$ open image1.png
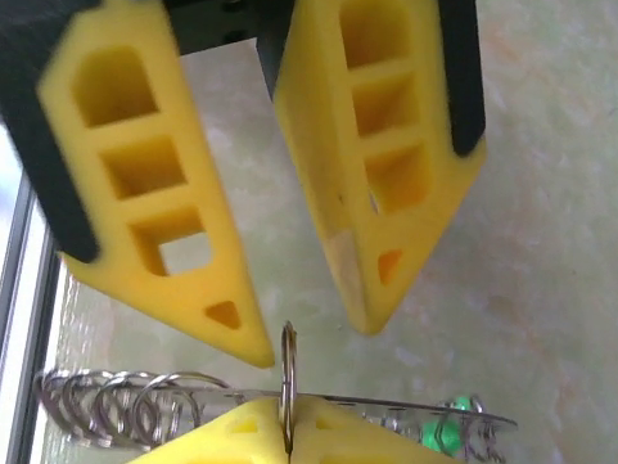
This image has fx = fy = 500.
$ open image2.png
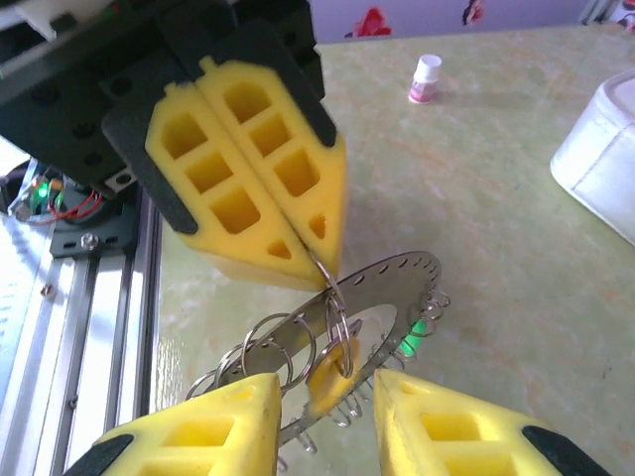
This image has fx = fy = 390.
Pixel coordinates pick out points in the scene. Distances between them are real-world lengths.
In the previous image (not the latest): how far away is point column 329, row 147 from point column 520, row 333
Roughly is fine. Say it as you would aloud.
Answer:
Two hundred forty-five millimetres.
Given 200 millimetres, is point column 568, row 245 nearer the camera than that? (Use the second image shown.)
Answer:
Nope.
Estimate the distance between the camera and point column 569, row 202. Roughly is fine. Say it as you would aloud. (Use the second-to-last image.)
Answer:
Three hundred thirty-one millimetres.
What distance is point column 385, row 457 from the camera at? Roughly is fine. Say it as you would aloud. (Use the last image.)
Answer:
Eighty-two millimetres.
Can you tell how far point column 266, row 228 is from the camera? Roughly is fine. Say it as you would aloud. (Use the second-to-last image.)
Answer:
Two hundred eighty-seven millimetres.
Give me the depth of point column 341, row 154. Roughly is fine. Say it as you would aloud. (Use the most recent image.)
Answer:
One hundred five millimetres.
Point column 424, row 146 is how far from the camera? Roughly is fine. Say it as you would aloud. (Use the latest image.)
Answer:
Four hundred thirty-three millimetres.
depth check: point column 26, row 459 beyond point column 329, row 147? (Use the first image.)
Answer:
Yep.
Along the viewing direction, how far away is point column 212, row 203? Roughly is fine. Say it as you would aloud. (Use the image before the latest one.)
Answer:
Seventy-six millimetres.
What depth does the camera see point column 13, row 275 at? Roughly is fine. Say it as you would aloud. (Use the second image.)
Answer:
Three hundred twenty-three millimetres.
